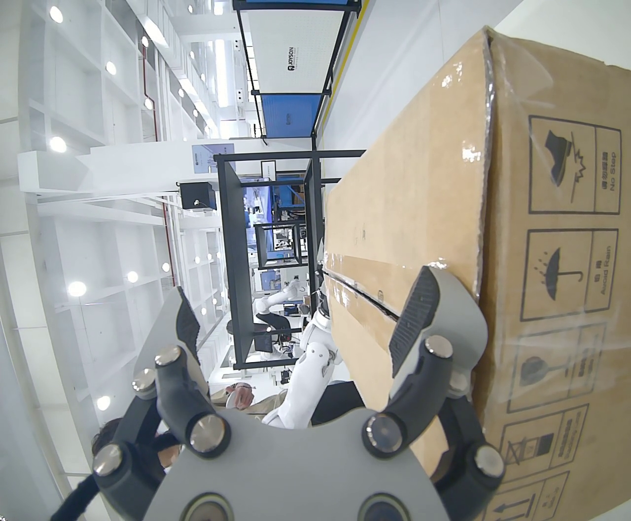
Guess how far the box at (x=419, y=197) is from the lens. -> 12 centimeters.
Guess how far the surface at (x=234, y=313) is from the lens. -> 87 centimeters.
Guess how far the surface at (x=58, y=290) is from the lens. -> 261 centimeters.
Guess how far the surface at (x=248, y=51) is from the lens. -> 258 centimeters.
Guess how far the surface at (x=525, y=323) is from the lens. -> 8 centimeters.
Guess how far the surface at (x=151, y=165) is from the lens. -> 327 centimeters.
